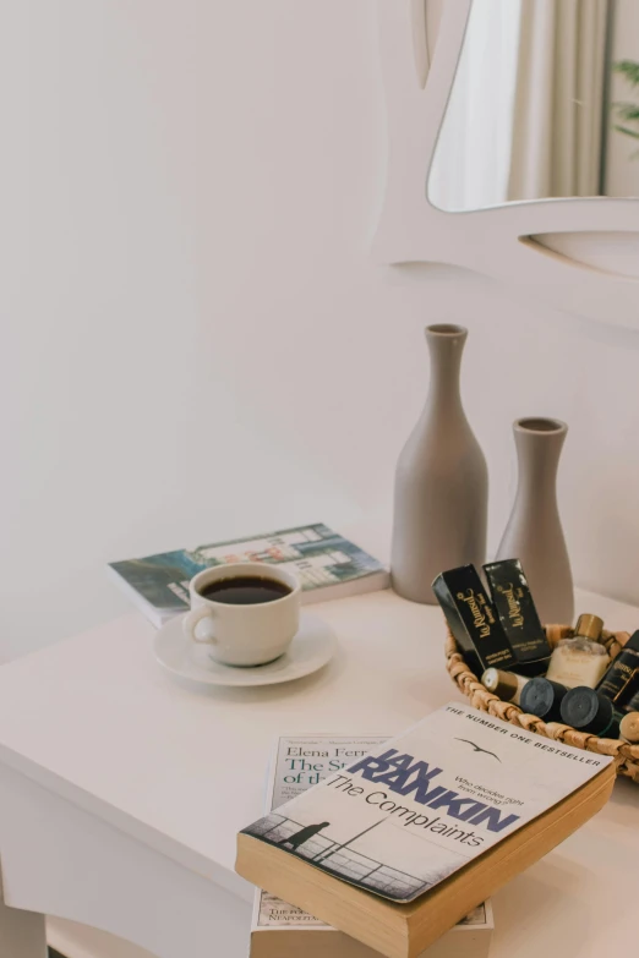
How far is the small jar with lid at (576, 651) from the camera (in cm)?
84.6
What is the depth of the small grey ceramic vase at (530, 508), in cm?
96.8
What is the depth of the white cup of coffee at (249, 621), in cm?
90.2
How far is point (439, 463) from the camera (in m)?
1.037
